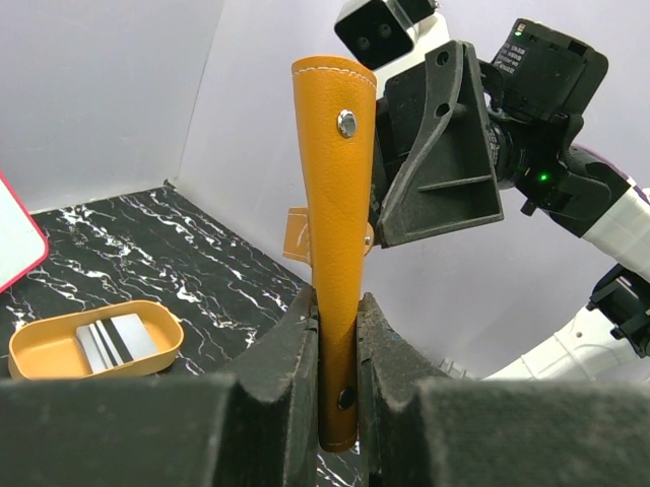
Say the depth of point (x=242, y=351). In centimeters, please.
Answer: approx. 67.9 cm
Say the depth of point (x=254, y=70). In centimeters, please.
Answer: approx. 88.7 cm
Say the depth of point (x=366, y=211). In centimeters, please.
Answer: approx. 11.6 cm
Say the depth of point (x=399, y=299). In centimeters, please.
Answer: approx. 87.0 cm
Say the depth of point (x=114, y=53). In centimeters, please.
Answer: approx. 75.1 cm
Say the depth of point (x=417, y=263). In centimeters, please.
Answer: approx. 83.3 cm
